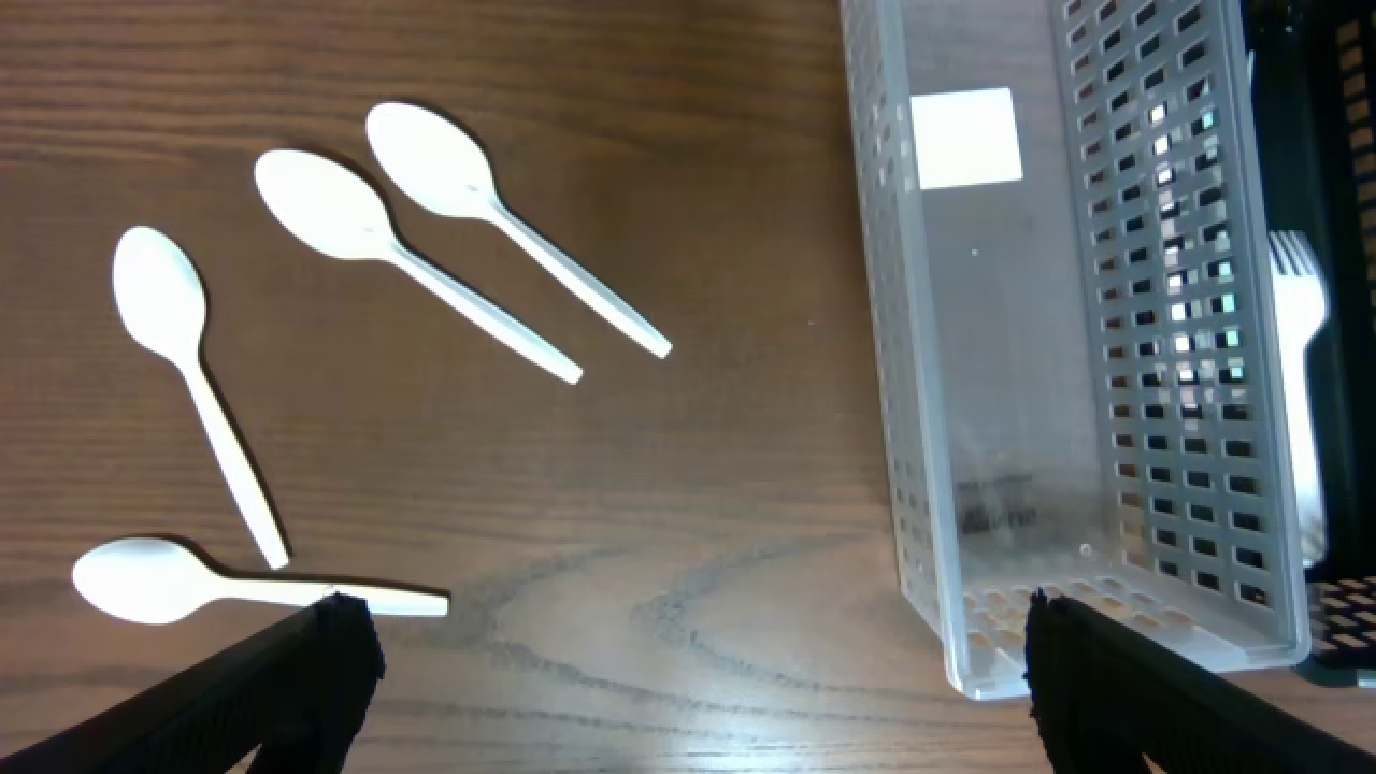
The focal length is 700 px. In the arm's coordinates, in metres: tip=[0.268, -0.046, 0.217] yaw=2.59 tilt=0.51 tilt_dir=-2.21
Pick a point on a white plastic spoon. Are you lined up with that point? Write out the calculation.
White plastic spoon: at (323, 201)
Spot straight below the gripper: (664, 485)
Gap right in the picture: about -0.157 m
Gap up in the picture: about 0.128 m
Picture right, in the arm's axes = (cos(yaw), sin(yaw)) = (cos(2.59), sin(2.59)) = (-0.852, 0.524)
Picture up, in the arm's axes = (-sin(yaw), cos(yaw)) = (-0.524, -0.852)
Move = gap right * picture right + gap up * picture up = -0.157 * (-0.852, 0.524) + 0.128 * (-0.524, -0.852) = (0.067, -0.191) m
Goal = tip + move = (0.268, -0.046) + (0.067, -0.191) = (0.335, -0.237) m
Length of the move = sqrt(0.067^2 + (-0.191)^2) = 0.202 m
Lined up (within 0.02 m)? 0.202 >= 0.02, so no
